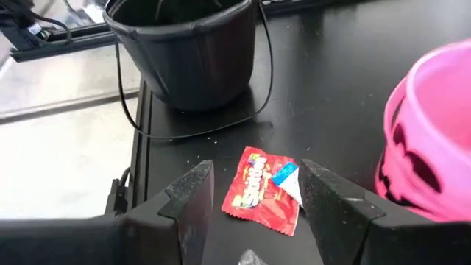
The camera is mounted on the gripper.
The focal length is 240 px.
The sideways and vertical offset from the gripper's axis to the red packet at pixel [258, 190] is 1.3 centimetres to the right and 8.5 centimetres down.
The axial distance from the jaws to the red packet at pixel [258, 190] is 10.9 centimetres.
